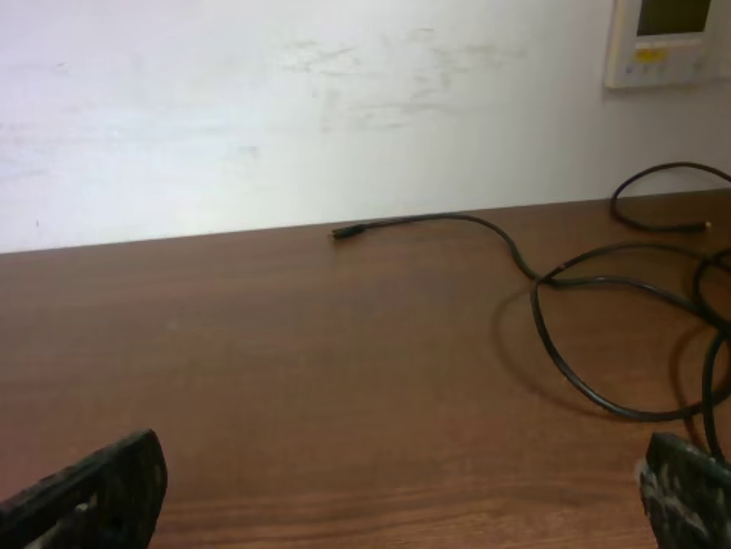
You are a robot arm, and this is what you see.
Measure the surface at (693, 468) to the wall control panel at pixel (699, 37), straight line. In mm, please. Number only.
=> 647
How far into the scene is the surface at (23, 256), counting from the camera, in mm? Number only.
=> 617
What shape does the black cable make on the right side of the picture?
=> It curls into loose, rounded loops.
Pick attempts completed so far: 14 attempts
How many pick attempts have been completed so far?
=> 14 pick attempts have been completed so far.
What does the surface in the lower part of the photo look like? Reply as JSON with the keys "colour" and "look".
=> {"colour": "brown", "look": "wood grain"}
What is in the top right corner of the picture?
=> It is a white panel with a dark screen, mounted on the wall.
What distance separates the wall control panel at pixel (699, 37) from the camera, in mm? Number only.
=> 537
